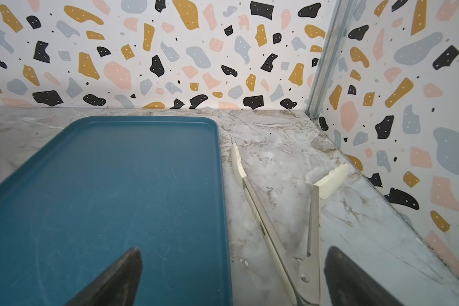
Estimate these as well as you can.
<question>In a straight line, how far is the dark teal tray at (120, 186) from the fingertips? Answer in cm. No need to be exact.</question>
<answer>21 cm.</answer>
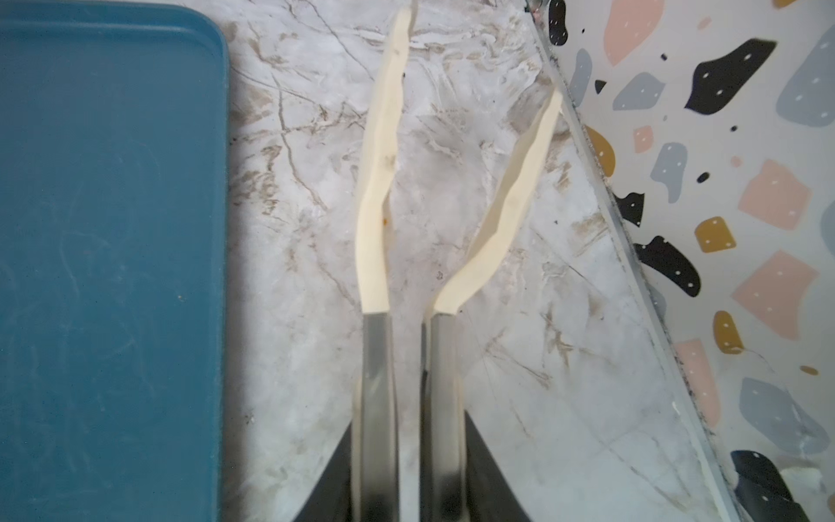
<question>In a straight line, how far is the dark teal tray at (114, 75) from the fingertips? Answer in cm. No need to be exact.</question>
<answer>24 cm.</answer>
